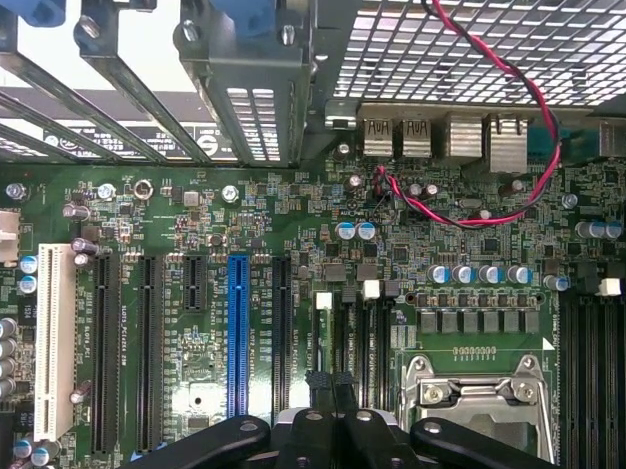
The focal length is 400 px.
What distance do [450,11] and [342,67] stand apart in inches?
1.59

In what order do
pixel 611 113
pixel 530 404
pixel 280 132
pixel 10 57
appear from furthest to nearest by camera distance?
pixel 530 404
pixel 611 113
pixel 280 132
pixel 10 57

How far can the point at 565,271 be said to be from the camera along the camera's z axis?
7.85 inches

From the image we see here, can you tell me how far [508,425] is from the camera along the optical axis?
0.630 feet

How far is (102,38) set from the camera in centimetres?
8.2

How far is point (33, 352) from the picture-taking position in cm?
18.1

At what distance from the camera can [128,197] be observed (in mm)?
188

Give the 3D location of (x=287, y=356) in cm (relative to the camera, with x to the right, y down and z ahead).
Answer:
(-1.2, 5.8, 18.7)

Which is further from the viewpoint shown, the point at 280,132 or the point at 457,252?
the point at 457,252

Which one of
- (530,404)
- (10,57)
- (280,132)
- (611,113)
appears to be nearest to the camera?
(10,57)

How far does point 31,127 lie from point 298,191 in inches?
4.28

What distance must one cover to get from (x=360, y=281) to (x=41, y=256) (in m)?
0.143

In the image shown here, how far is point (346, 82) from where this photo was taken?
5.60 inches

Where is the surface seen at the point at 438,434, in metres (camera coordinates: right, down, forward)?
(0.032, 0.051, 0.099)

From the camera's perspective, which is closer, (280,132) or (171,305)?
(280,132)

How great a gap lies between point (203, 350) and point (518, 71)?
6.58 inches

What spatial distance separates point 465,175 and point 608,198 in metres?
0.079

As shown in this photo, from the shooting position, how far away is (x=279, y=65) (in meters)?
0.084

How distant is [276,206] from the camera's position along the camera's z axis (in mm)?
192

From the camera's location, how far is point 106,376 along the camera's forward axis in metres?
0.180

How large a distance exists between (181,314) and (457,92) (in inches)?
6.08

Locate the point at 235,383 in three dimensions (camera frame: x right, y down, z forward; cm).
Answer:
(-3.6, 7.0, 18.3)
